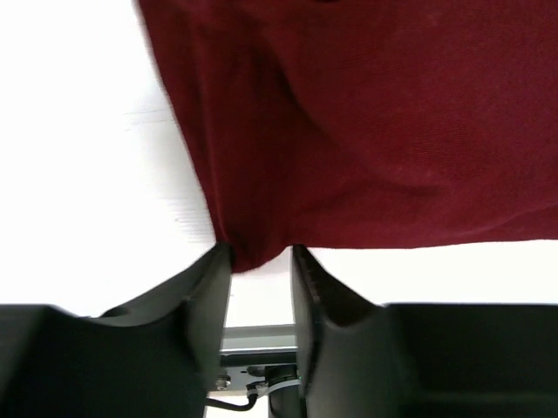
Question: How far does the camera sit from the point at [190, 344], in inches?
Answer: approx. 3.4 in

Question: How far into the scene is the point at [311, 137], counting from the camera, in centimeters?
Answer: approx. 12.8 cm

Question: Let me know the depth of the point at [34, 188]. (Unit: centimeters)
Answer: approx. 14.9 cm

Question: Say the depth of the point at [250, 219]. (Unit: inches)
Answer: approx. 5.9 in

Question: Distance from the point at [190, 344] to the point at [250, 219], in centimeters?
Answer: approx. 7.2 cm

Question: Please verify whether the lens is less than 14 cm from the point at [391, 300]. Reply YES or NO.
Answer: NO

